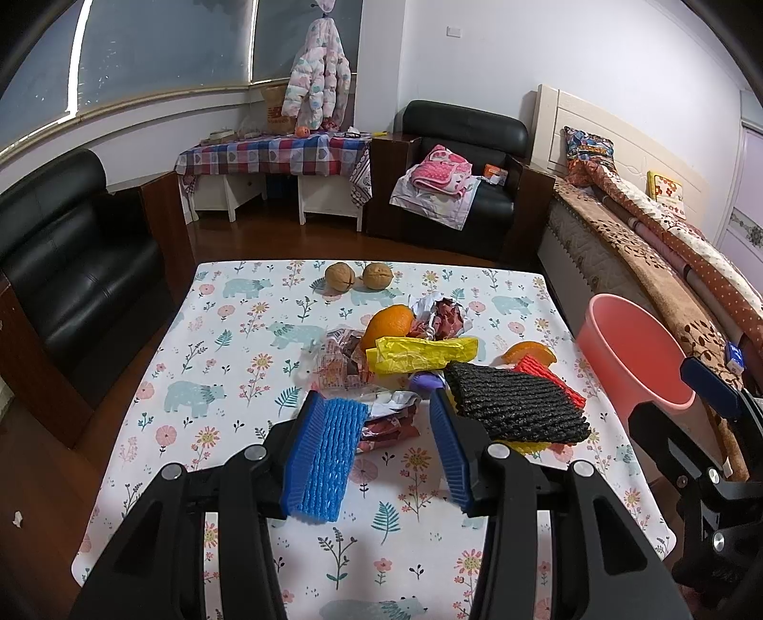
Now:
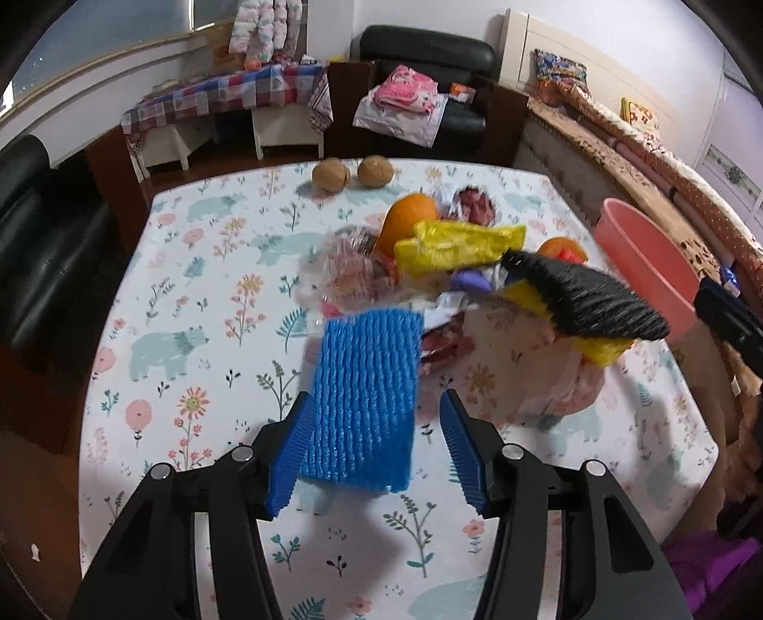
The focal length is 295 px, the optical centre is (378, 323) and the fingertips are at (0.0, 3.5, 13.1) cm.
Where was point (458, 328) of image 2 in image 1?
[408, 418]
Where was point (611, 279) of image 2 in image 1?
[549, 385]
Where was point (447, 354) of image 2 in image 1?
[389, 437]
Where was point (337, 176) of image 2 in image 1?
[343, 279]
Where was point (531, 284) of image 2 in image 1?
[453, 393]
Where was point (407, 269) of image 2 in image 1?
[374, 369]
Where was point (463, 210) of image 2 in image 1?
[434, 320]
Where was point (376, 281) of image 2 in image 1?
[347, 377]
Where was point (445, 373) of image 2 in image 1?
[389, 450]
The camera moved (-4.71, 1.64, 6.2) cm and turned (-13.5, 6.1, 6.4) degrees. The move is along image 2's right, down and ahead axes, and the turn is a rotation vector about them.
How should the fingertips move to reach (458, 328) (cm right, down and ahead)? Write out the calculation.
Same point in image 1: (408, 418)
Lens distortion: small
Corrected for the turn = (408, 418) rotated by (13.5, -6.1, -6.4) degrees = (382, 343)
Disparity in x = 382 - 458 = -76 px
Pixels from centre = 382 - 378 = 4 px
Depth = (focal length · move right - pixels from centre · move ahead) / disparity = (295 · (-4.71) - 4 · 6.2) / (-76) = (-1389.45 - 24.8) / (-76) = -1414.25 / (-76) = 18.6 cm
Right of the camera = (x - centre x) · depth / focal length = (458 - 378) · 18.6 / 295 = 5.0 cm
Down from the camera = (y - centre y) · depth / focal length = (328 - 323) · 18.6 / 295 = 0.3 cm
From the fingertips = (right, down, depth) - fingertips = (5.0, 0.3, 18.6) - (0.0, 3.5, 13.1) = (5.0, -3.2, 5.5) cm
Would the fingertips close on that exact spot? no
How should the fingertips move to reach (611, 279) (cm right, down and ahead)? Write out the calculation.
Same point in image 1: (549, 385)
Lens distortion: too large to triangulate
Depth by eye ≈ 14.3 cm
Right of the camera ≈ 14.8 cm
Down from the camera ≈ -2.8 cm
From the fingertips = (right, down, depth) - fingertips = (14.8, -2.8, 14.3) - (0.0, 3.5, 13.1) = (14.8, -6.3, 1.2) cm
Would the fingertips close on that exact spot? no
